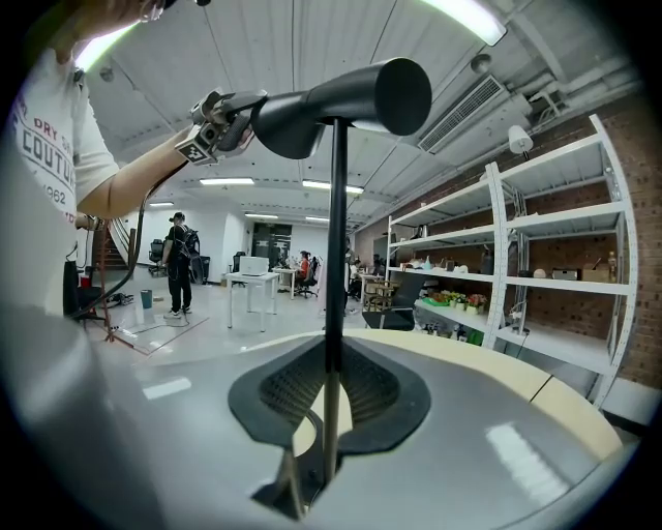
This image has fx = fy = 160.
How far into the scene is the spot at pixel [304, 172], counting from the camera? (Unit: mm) 2982 mm
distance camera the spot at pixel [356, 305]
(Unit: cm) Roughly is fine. 361 cm
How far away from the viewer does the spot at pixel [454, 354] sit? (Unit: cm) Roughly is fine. 43 cm
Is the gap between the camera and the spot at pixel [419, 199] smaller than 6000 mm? yes
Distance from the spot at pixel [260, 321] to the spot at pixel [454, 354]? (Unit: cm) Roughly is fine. 262 cm
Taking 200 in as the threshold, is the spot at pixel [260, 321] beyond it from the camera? no
